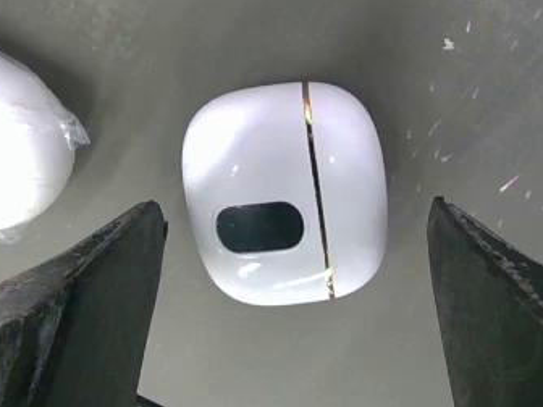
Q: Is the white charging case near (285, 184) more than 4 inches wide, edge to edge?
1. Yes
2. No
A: 2
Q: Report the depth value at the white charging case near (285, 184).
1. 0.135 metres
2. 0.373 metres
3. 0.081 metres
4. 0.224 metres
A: 1
